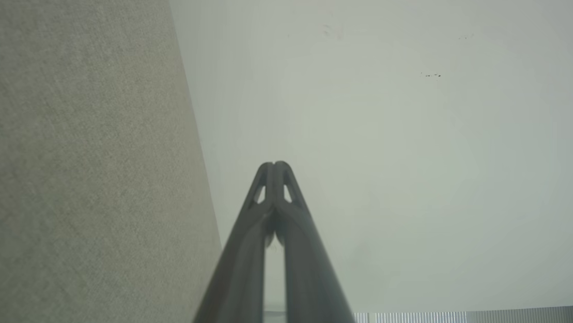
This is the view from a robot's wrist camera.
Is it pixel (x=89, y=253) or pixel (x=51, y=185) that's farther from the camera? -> pixel (x=89, y=253)
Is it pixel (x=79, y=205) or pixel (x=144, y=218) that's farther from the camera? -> pixel (x=144, y=218)
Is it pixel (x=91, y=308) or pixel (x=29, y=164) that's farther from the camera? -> pixel (x=91, y=308)
